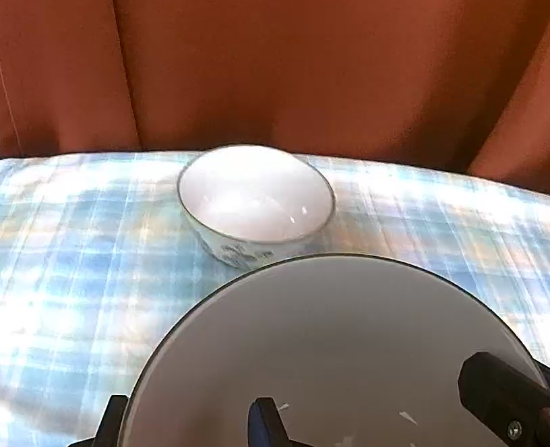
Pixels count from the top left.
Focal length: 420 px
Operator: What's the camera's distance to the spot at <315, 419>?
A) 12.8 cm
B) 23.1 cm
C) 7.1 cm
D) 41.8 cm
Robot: A
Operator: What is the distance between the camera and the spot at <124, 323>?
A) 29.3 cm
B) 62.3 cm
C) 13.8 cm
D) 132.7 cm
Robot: A
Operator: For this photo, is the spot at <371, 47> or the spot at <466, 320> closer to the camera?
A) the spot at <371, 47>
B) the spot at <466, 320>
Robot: B
